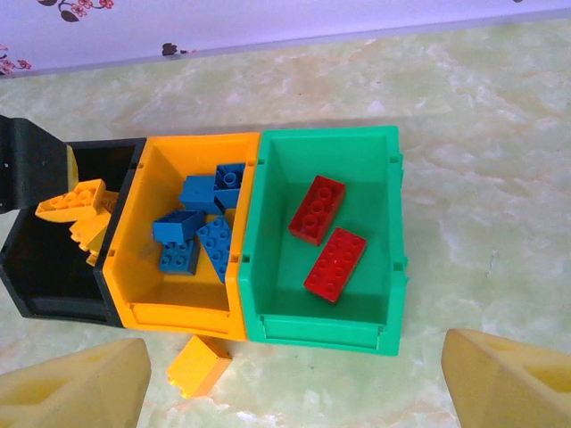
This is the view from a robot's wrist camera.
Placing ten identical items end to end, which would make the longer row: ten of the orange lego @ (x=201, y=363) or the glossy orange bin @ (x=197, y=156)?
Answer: the glossy orange bin
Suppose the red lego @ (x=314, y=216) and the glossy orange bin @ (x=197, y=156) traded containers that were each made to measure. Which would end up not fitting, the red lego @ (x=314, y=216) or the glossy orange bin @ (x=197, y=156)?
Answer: the glossy orange bin
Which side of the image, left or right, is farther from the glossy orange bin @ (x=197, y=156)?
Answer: right
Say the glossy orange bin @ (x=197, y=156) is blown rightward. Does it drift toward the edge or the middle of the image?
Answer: the middle
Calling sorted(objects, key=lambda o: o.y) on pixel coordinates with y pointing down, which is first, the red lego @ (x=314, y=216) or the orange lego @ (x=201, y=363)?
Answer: the red lego
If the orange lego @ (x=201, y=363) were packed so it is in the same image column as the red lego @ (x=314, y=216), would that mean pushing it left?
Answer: no
